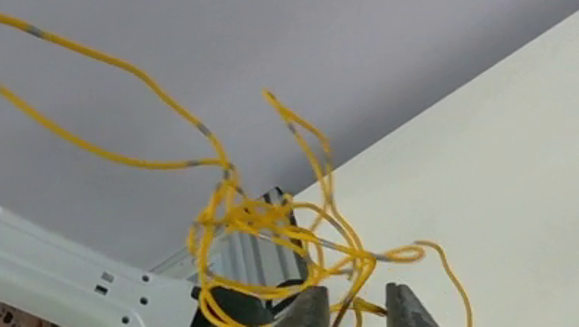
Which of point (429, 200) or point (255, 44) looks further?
point (255, 44)

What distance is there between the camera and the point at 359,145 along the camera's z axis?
0.79 m

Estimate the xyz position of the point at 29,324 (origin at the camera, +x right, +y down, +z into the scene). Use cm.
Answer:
(-33.5, 21.1, 84.3)

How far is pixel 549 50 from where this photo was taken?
2.207ft

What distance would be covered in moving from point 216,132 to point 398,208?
23.9 cm

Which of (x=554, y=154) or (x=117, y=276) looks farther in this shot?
(x=554, y=154)

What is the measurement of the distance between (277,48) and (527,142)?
0.943 ft

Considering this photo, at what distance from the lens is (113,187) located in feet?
2.52

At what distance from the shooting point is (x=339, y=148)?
792 mm

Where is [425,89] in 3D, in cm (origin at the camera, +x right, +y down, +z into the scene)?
(16.6, -8.9, 76.5)

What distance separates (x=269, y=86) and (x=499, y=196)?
0.965ft

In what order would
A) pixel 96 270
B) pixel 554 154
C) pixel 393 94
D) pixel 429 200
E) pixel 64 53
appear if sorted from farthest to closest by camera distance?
pixel 393 94 > pixel 64 53 > pixel 429 200 > pixel 554 154 > pixel 96 270

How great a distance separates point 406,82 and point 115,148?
345mm

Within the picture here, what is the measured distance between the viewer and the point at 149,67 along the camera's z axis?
2.301 ft

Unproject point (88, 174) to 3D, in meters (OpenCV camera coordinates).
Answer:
(-0.228, 0.014, 0.755)

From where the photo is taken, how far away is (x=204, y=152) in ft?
2.52

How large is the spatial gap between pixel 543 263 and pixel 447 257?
0.301 feet

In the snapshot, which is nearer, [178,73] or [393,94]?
[178,73]

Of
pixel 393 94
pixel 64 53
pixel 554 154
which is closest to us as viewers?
pixel 554 154

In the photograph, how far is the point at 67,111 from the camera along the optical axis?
0.71 metres

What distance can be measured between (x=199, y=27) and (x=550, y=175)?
15.22 inches

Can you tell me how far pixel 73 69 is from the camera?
691mm

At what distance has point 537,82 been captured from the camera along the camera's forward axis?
2.136ft
